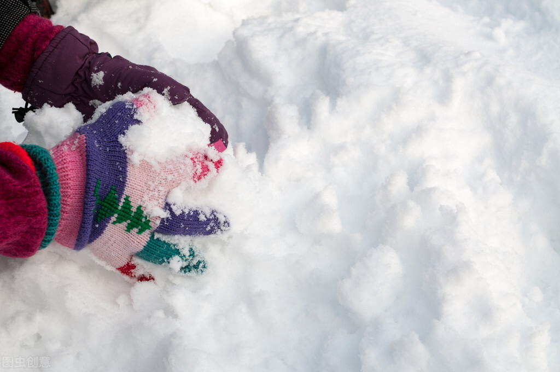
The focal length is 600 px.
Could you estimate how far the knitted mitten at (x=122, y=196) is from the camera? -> 47.3 centimeters.
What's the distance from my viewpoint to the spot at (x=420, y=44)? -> 68.2 centimeters.
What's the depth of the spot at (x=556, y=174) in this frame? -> 55.7 centimeters.
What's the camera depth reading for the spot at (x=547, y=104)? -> 58.1 centimeters.
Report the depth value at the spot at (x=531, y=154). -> 57.3 centimeters.
